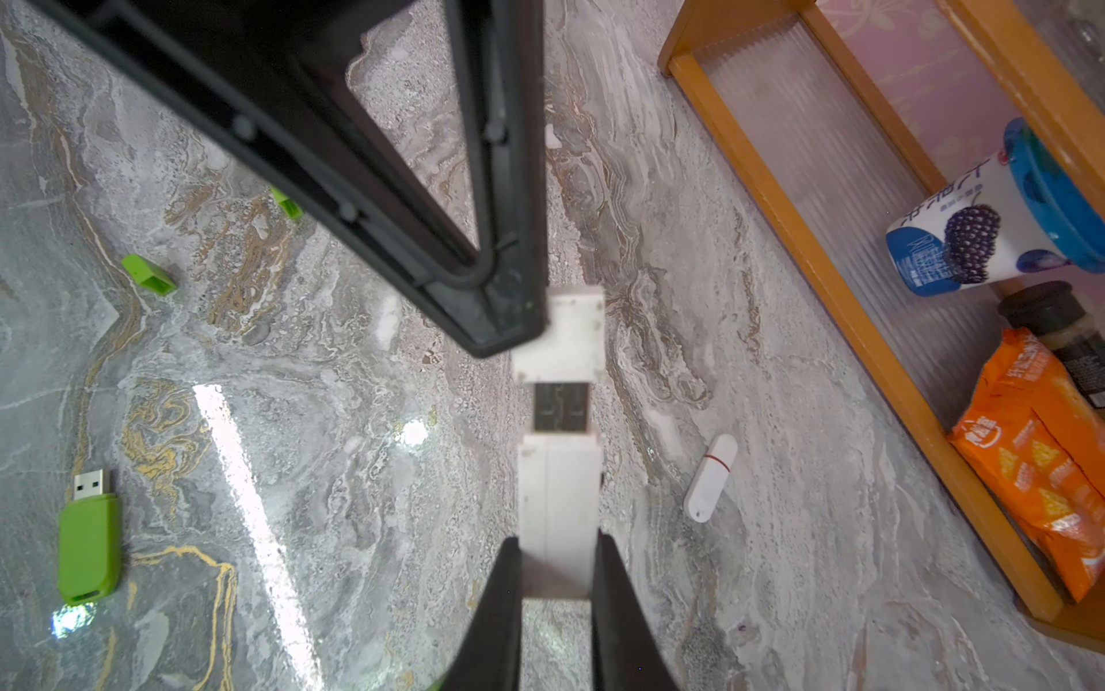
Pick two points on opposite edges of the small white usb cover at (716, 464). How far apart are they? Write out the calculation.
Actual size ≈ 5.8 cm
Edges: (693, 519), (729, 435)
Apparent size = √((729 - 693)² + (519 - 435)²) = 91 px
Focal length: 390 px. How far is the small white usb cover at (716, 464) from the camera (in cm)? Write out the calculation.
Distance from the camera = focal length · actual size / apparent size = 390 · 5.8 / 91 = 24.9 cm
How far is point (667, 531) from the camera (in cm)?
24.9
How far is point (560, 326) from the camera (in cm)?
7.2
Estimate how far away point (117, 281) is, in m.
0.218
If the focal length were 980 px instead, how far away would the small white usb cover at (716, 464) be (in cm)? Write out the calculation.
Distance from the camera = focal length · actual size / apparent size = 980 · 5.8 / 91 = 62.5 cm
